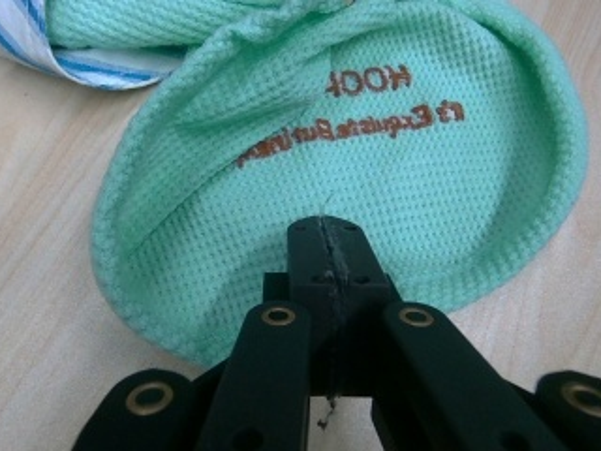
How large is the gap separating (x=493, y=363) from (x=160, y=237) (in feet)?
0.308

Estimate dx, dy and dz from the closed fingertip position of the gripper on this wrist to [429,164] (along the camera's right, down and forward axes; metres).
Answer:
(0.032, -0.025, 0.011)

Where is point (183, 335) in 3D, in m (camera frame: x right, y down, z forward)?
(-0.025, 0.023, 0.086)

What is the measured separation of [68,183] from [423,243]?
103 mm

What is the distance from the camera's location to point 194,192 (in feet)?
0.314

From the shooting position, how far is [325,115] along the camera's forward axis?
0.407ft

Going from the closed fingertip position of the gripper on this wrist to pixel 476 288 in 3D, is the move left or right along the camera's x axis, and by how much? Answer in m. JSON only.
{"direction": "right", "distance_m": 0.043}

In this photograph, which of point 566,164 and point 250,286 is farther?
point 566,164

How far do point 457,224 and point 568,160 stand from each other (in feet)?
0.130

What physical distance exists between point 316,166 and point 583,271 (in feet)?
0.284

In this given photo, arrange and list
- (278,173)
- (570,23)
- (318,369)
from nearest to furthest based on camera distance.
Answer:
(318,369) → (278,173) → (570,23)

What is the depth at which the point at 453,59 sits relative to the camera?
0.437 feet

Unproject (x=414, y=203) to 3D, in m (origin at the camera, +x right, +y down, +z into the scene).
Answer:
(0.033, -0.006, 0.119)

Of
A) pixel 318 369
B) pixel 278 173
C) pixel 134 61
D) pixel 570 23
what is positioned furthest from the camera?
pixel 570 23

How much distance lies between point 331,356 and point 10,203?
0.097m

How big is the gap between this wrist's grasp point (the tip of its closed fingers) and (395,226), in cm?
2.3

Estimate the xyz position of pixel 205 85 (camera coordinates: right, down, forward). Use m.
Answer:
(-0.023, -0.033, 0.095)

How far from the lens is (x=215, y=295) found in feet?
0.299

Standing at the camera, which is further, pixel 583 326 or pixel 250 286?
pixel 583 326

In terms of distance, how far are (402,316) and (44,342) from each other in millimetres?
89

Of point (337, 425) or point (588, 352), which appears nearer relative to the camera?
point (337, 425)

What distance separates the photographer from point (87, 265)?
106mm

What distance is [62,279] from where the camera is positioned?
0.344ft

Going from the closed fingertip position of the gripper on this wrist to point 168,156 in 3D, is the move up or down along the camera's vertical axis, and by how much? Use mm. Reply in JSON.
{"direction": "up", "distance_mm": 22}

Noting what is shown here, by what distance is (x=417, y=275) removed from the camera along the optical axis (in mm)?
111

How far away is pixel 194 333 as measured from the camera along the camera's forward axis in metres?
0.088

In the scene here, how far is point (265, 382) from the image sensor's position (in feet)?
0.181
